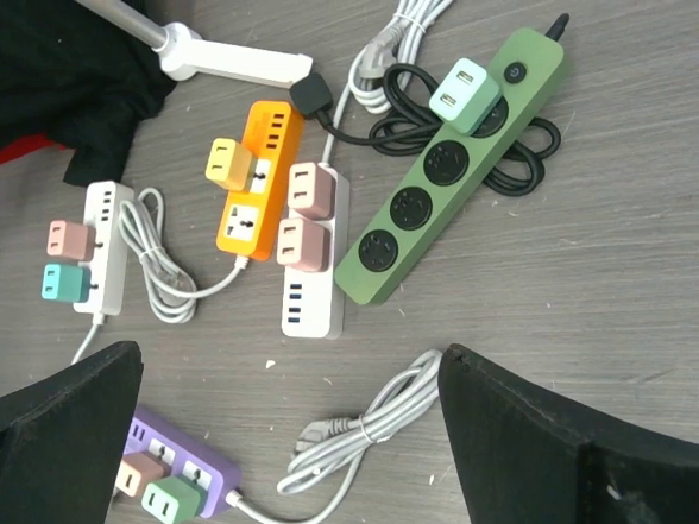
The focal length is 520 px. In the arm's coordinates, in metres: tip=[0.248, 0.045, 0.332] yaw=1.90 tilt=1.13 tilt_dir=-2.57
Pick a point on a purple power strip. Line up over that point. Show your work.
Purple power strip: pixel (156, 439)
Spot straight below the gripper: (463, 379)
Error right in the image ≈ -0.305 m
Error up in the image ≈ -0.057 m
Image right, in the arm's axes = (cos(yaw), sin(yaw)) = (cos(1.90), sin(1.90)) = (-0.323, 0.946)
Image up, in the arm's axes = (-sin(yaw), cos(yaw)) = (-0.946, -0.323)
Move = error right · image right + error up · image up = -0.305 · (-0.323, 0.946) + (-0.057) · (-0.946, -0.323) = (0.152, -0.270) m
New position = tip + move = (0.248, 0.045) + (0.152, -0.270) = (0.400, -0.225) m
Length of the move = √(0.152² + (-0.270)²) = 0.310 m
Lined up before the move (within 0.02 m)? 0.310 ≥ 0.02, so no
